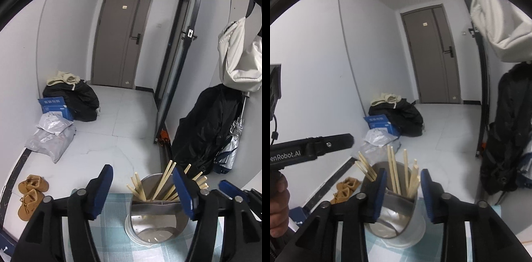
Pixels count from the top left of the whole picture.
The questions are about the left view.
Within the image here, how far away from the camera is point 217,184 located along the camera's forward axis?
426 millimetres

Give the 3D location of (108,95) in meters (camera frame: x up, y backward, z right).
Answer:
(0.568, -1.938, -0.371)

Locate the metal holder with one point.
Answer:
[156,226]

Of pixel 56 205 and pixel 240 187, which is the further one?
pixel 240 187

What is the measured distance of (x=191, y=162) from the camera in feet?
1.512

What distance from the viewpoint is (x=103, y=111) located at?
1.517 metres

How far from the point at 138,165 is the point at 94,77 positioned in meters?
2.007

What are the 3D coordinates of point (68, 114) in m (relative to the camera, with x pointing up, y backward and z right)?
(0.165, -1.074, -0.598)

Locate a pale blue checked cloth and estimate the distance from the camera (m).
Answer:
[118, 209], 0.287 m

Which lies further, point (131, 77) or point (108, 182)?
point (131, 77)

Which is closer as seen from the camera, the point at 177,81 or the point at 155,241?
the point at 155,241

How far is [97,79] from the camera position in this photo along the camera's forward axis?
226.4 centimetres

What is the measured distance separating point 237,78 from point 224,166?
31.4 centimetres

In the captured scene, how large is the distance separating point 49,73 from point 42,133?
24.04 inches

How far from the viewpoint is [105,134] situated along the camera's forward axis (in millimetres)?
1192

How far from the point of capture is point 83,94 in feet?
3.547

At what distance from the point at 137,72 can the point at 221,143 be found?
2.139m

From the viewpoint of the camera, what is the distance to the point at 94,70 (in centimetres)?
213.4

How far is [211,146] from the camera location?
398mm
